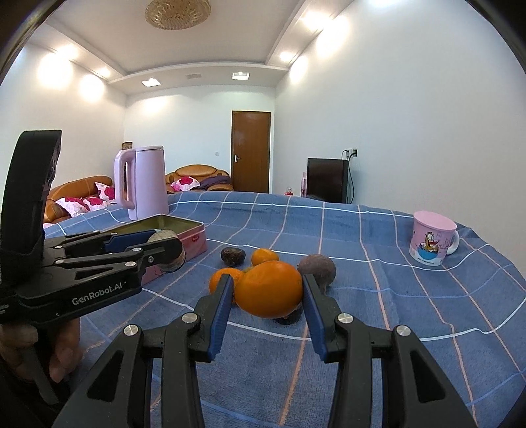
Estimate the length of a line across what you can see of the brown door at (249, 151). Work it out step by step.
Actual size ≈ 87.6 cm
Endpoints: (230, 151), (269, 152)
Apparent size = √((269 - 230)² + (152 - 151)²) = 39 px
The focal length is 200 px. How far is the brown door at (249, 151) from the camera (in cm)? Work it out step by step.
Depth = focal length · actual size / apparent size = 200 · 87.6 / 39 = 449.2 cm
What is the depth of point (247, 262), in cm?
31.1
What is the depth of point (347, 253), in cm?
34.7
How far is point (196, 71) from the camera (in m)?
2.922
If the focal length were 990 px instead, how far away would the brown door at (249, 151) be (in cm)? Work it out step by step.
Depth = focal length · actual size / apparent size = 990 · 87.6 / 39 = 2223.7 cm
